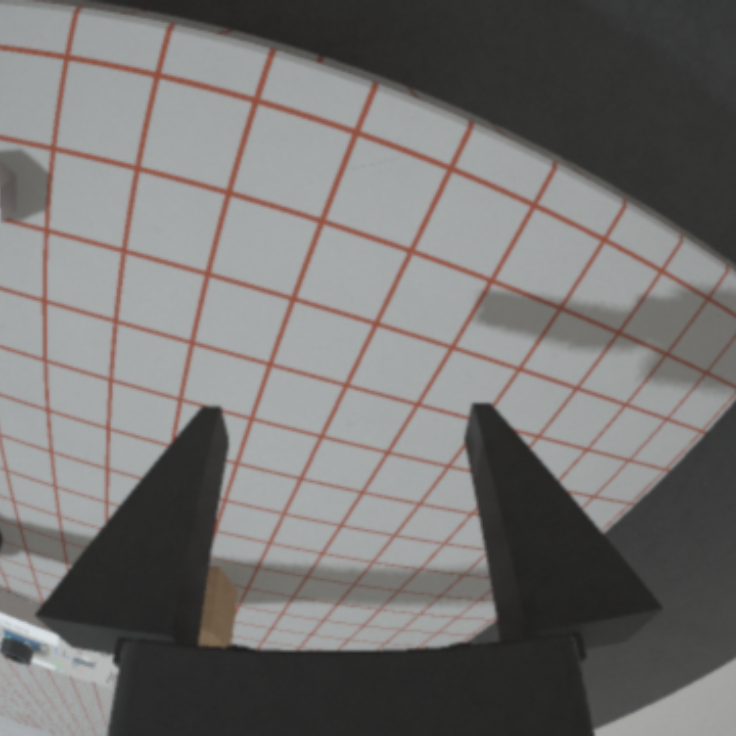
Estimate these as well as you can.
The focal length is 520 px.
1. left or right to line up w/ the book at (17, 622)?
Left.
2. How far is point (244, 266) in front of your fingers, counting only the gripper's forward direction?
3 inches.
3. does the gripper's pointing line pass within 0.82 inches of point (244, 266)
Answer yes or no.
No.
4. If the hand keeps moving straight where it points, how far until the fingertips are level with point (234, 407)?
3 inches.
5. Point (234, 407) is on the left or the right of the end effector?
Left.
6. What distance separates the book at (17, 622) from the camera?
15 inches.
